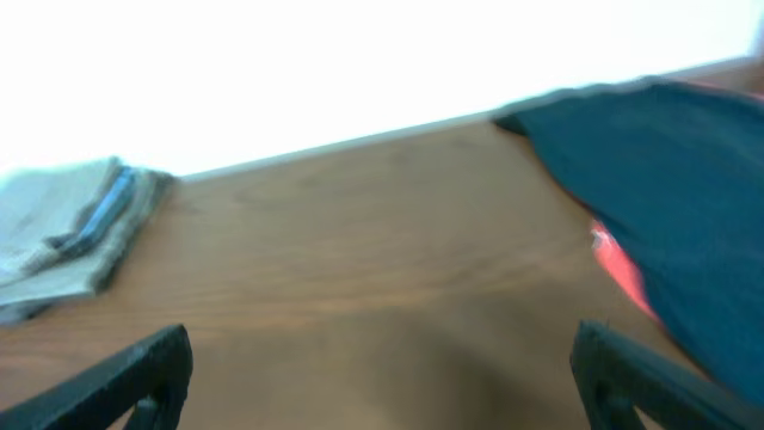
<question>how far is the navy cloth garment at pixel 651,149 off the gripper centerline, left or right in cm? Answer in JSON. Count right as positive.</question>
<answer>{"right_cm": 28.7}</answer>
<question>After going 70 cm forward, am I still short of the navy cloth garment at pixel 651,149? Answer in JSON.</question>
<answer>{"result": false}</answer>
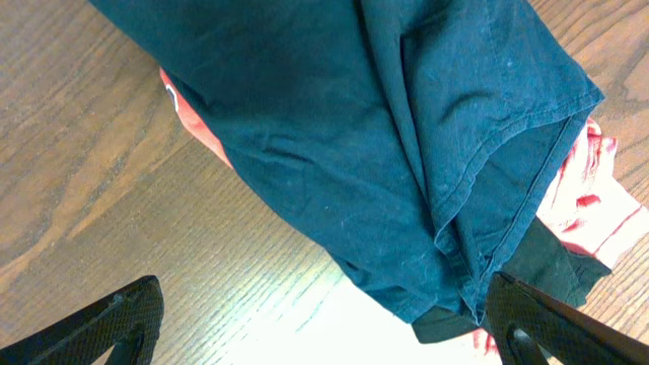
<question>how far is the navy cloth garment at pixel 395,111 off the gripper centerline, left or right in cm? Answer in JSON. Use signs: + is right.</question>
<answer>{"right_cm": 4.8}</answer>
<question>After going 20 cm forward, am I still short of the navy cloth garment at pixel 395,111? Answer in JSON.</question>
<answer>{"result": false}</answer>
